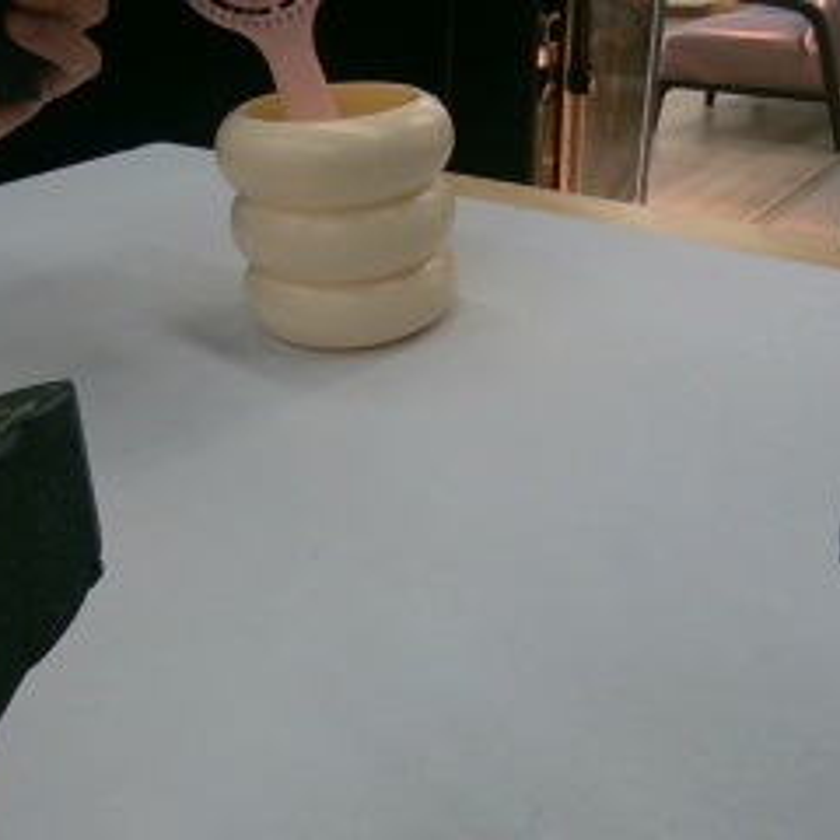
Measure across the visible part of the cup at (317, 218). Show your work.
Physical size ≈ 9.6 cm
Opposite edges: (232, 226), (451, 208)
Size in pixels = √((451 − 232)² + (226 − 208)²) = 220 px
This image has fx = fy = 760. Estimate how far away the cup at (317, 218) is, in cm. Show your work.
Distance = focal length × physical size ÷ size in pixels = 760 × 9.6 ÷ 220 = 33.2 cm
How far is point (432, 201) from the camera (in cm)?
32.7
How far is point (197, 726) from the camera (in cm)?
18.8
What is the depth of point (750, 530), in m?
0.233
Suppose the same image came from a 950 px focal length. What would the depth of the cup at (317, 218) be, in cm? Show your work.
Distance = focal length × physical size ÷ size in pixels = 950 × 9.6 ÷ 220 = 41.5 cm
